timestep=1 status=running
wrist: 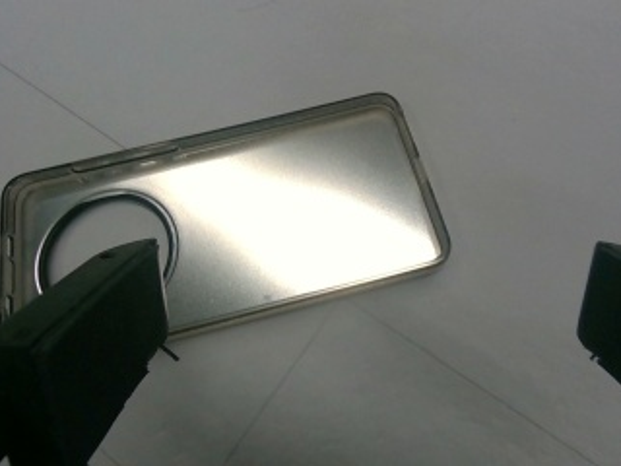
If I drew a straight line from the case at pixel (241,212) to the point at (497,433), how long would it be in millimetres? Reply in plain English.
That's roughly 124mm.
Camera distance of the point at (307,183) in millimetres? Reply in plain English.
It's roughly 177mm from the lens.
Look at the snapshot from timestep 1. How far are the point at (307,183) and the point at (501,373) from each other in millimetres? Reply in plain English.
roughly 103mm
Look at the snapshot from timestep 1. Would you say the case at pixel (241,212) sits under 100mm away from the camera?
no
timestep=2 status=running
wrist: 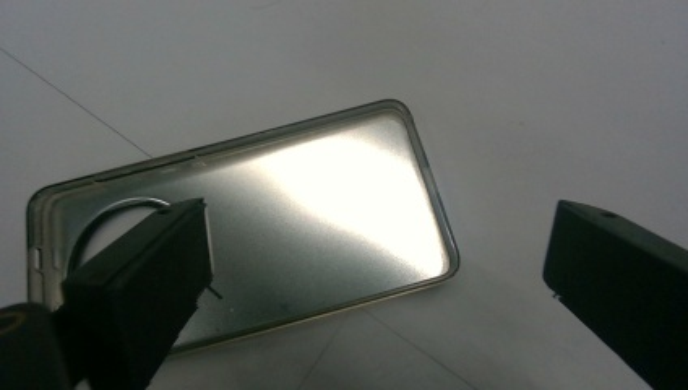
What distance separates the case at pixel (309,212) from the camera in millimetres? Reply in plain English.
Close to 151mm.
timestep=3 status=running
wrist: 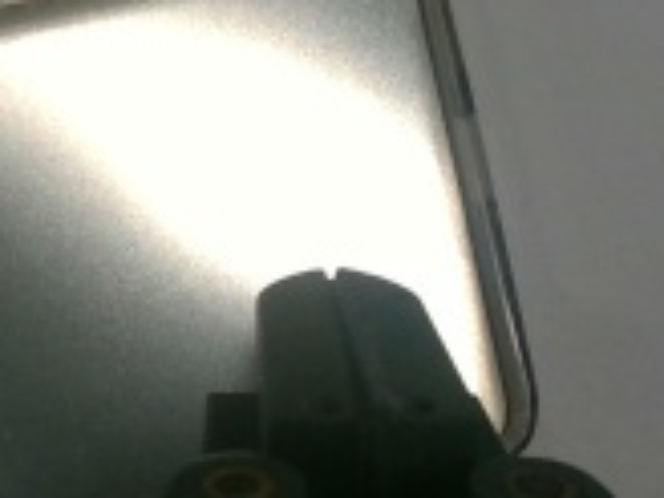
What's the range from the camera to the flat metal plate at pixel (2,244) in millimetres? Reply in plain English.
Somewhere near 119mm.
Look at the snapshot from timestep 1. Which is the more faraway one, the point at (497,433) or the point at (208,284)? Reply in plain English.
That would be the point at (208,284).
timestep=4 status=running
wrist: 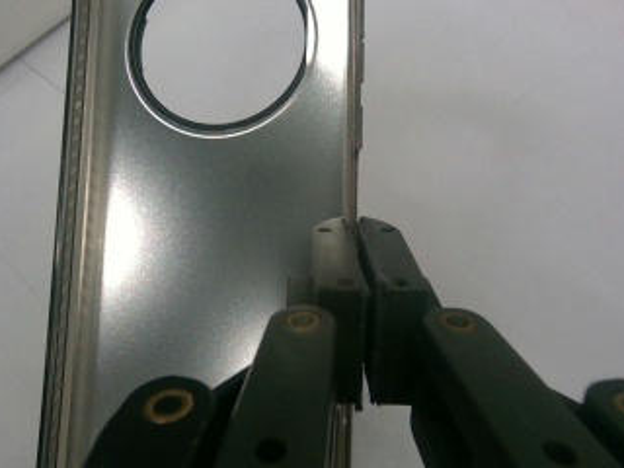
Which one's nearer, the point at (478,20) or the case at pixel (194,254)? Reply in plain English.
The case at pixel (194,254), I think.
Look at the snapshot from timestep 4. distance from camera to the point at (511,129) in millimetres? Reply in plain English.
Approximately 221mm.
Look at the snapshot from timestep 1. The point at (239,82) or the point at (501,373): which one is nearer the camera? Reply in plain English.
That's the point at (501,373).
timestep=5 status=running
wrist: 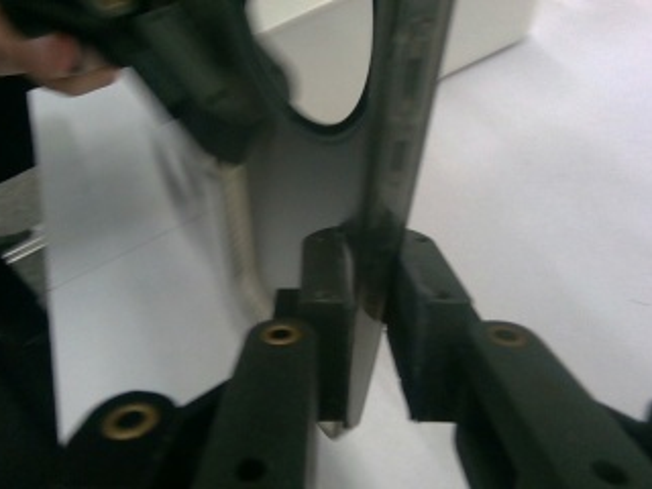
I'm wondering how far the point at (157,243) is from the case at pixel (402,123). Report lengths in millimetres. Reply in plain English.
roughly 255mm
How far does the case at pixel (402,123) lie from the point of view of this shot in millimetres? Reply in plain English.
73mm from the camera.
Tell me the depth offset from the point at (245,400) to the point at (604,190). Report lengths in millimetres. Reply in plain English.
193mm behind.
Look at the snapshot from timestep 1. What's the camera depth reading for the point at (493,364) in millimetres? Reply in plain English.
The depth is 146mm.
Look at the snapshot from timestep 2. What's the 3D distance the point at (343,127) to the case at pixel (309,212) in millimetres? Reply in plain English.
approx 41mm
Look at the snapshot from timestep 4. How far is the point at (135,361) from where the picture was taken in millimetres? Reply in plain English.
It's roughly 99mm from the lens.
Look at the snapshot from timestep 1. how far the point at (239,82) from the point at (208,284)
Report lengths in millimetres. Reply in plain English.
I get 96mm.
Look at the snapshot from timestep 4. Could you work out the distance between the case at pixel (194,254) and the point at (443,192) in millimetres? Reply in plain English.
147mm
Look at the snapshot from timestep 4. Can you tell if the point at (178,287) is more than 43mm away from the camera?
yes
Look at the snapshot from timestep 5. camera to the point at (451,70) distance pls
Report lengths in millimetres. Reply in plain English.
Roughly 319mm.
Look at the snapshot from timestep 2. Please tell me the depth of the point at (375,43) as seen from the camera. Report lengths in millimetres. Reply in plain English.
170mm from the camera.
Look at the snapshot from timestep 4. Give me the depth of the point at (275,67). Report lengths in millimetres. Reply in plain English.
Depth: 262mm.
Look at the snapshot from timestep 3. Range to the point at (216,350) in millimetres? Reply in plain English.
The point at (216,350) sits about 117mm away.
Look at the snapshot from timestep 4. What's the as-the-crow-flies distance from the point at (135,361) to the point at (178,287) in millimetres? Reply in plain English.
My estimate is 20mm.
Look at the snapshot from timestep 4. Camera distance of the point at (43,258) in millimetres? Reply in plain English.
I'd say 226mm.
